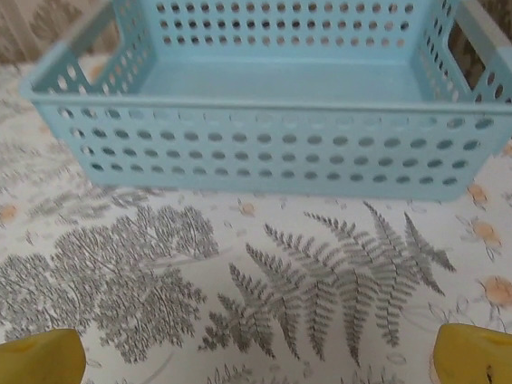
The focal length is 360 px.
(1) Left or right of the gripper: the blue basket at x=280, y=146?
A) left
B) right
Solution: B)
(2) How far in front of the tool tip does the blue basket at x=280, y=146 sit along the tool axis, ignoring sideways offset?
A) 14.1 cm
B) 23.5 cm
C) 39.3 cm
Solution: A)
